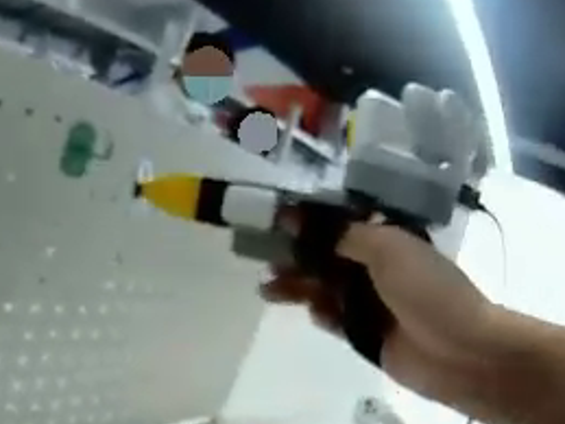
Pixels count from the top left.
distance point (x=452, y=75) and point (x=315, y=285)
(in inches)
That's roughly 164.3 inches.
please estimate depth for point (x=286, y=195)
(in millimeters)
About 241 millimeters.
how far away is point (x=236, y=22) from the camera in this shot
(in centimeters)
Approximately 378.4 centimeters.
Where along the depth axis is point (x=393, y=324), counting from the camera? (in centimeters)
Maybe 24.5 centimeters.
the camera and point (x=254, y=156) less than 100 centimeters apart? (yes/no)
yes
